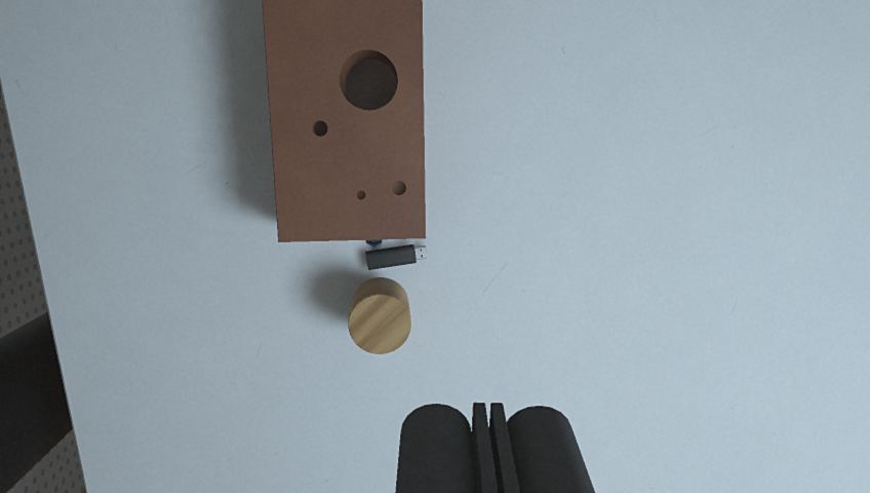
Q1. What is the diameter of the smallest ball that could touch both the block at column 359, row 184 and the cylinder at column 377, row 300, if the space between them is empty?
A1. 3.1 cm

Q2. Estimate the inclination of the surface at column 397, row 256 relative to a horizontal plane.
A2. 2 degrees

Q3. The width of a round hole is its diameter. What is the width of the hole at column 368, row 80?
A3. 2.9 cm

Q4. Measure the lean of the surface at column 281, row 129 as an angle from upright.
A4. 90 degrees

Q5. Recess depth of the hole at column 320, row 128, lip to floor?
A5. 0.8 cm

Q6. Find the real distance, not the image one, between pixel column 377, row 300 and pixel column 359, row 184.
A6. 6.5 cm

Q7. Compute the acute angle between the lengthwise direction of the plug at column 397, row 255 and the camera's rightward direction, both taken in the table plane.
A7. 8 degrees

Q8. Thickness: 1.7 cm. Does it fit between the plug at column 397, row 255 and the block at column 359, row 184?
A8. no

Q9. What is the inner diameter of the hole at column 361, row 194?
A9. 0.5 cm

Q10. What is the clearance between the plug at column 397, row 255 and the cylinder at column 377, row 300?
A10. 0.6 cm

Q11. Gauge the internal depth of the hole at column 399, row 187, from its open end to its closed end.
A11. 0.4 cm

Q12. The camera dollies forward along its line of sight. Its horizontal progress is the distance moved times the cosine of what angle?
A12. 77 degrees

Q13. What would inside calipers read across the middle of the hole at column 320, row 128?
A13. 0.8 cm

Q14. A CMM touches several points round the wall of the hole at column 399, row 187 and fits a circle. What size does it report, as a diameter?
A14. 0.7 cm

